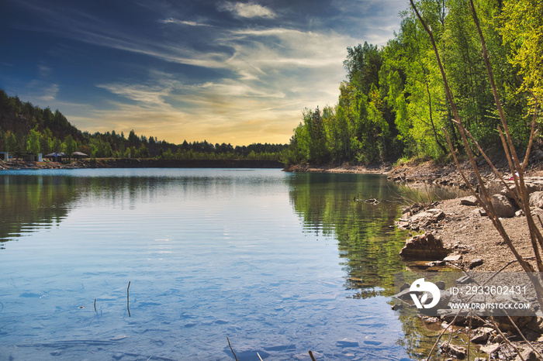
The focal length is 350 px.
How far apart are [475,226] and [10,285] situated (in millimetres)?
15522

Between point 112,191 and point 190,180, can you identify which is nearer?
point 112,191

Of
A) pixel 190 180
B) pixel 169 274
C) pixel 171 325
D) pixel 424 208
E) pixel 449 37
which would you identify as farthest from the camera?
pixel 190 180

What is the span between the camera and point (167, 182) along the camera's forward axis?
195 feet

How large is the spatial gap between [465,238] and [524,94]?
21599mm

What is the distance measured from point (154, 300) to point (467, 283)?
7.08 meters

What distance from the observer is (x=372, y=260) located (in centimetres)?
1145

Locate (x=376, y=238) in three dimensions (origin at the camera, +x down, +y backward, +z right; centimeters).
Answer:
(243, -1481, 441)

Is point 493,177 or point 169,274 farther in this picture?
point 493,177

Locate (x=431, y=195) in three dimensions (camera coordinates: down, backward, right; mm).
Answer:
(1168, -27234, 12365)

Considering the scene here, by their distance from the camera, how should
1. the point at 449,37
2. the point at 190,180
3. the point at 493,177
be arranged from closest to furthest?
the point at 493,177
the point at 449,37
the point at 190,180

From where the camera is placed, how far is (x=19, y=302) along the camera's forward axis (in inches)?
328

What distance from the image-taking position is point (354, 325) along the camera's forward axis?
7043mm

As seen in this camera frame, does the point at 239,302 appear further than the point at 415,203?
No

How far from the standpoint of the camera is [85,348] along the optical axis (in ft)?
20.8

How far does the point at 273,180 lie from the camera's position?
2657 inches

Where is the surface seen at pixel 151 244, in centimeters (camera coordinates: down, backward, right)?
(265, -1462, -497)

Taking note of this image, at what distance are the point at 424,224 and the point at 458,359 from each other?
462 inches

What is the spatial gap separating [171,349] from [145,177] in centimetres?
7541

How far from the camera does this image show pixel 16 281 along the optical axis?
980 centimetres

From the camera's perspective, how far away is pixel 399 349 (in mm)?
6121

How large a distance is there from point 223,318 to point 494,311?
5.04 m

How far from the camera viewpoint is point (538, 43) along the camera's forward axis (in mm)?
21375
